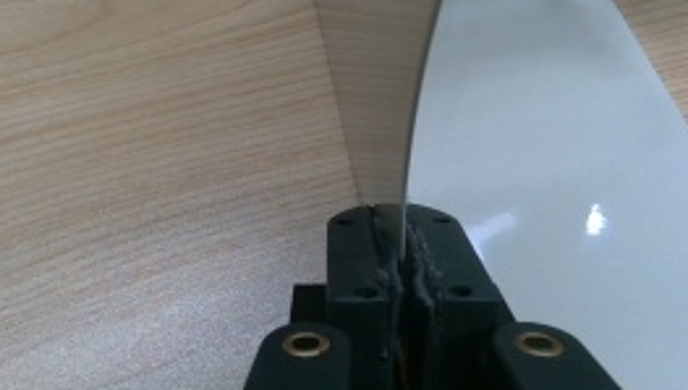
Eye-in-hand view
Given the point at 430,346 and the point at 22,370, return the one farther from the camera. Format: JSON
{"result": "point at 22,370"}

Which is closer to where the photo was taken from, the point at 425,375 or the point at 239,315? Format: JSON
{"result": "point at 425,375"}

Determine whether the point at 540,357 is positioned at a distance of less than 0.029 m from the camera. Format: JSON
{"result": false}

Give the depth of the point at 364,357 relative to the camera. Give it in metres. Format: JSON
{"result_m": 0.074}

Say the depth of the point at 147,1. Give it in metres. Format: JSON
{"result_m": 0.159}

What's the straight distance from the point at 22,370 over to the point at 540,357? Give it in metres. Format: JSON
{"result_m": 0.089}

